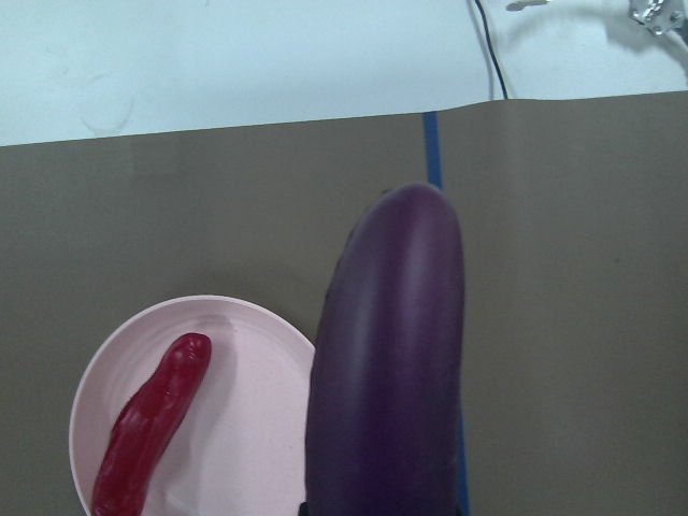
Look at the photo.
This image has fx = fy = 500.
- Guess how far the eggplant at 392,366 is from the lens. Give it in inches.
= 5
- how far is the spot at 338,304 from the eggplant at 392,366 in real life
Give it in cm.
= 2
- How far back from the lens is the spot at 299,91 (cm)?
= 47
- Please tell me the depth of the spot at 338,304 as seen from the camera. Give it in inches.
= 5
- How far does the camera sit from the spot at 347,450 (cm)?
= 12
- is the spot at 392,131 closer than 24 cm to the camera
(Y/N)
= N
